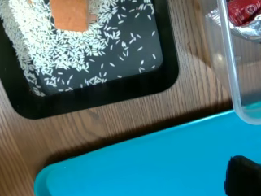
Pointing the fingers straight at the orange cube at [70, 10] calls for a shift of 0.03 m left and 0.01 m up.
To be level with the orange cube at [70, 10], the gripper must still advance 0.20 m.
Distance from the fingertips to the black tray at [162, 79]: 0.21 m.
